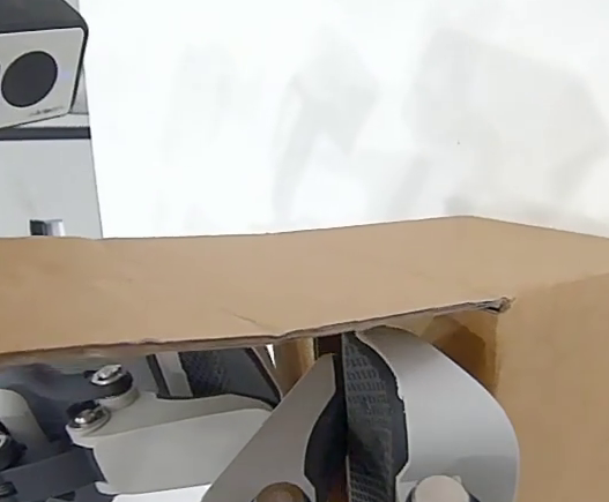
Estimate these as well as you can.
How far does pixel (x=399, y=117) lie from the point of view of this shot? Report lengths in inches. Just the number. 9.0
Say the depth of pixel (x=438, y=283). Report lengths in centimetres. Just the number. 10.3
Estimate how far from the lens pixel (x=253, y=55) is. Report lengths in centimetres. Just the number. 31.7
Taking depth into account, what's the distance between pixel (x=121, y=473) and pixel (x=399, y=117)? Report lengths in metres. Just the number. 0.162
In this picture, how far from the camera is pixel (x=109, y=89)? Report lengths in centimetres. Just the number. 50.5
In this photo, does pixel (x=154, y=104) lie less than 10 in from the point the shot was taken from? No
